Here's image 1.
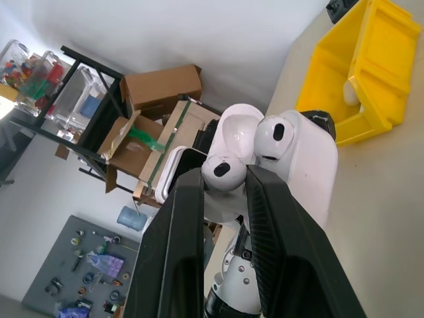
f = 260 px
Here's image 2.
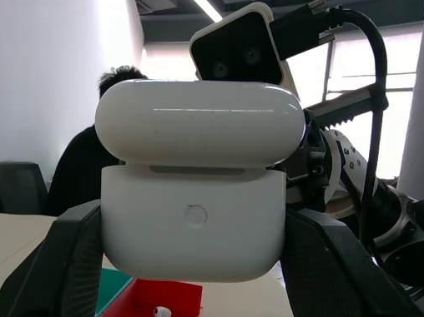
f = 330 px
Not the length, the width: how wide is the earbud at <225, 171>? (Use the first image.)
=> 1.6 centimeters
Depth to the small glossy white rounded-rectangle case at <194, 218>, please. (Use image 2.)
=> 8.7 centimeters
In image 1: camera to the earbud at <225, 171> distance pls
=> 9.4 centimeters
